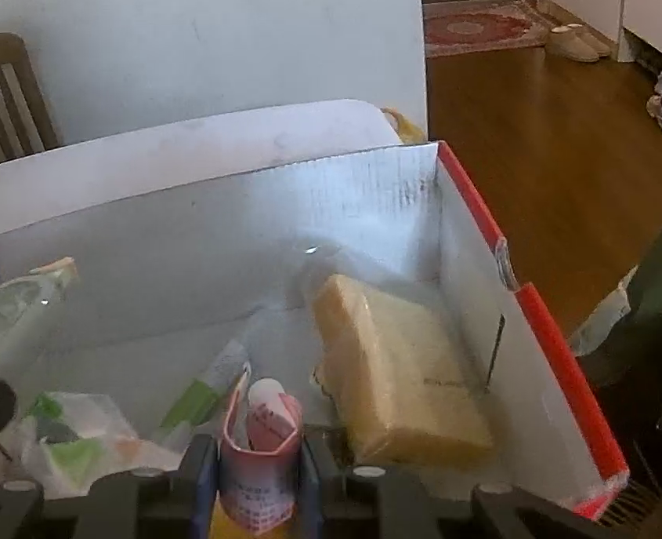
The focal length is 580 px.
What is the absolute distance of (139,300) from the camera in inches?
13.19

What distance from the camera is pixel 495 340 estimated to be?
0.871 ft

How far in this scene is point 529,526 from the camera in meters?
0.08

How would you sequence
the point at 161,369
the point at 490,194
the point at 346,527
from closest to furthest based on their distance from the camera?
the point at 346,527, the point at 161,369, the point at 490,194

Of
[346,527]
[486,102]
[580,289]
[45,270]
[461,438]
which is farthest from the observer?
[486,102]

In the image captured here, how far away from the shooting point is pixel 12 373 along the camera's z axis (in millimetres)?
181

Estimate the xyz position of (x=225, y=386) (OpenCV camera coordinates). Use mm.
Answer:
(-58, 64, 312)

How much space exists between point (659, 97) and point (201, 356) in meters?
2.09

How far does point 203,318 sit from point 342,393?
13.0cm

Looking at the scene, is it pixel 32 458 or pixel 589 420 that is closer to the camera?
pixel 589 420

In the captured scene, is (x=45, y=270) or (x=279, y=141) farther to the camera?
(x=279, y=141)

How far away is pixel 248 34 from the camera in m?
1.16

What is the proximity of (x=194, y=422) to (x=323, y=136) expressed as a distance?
30.3 centimetres

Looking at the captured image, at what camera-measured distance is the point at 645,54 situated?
206.4cm

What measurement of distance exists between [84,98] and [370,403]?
1.16 m

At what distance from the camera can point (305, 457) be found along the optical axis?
115mm

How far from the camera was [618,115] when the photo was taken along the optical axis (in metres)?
1.89

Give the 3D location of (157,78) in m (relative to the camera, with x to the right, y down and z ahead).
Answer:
(-0.366, -0.419, 1.177)

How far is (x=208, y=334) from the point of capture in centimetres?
35.1

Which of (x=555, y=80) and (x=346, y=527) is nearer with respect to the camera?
(x=346, y=527)

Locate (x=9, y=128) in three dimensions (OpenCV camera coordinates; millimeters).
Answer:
(-676, -316, 1087)

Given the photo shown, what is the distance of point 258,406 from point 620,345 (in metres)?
0.52

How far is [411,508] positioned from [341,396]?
0.17 m
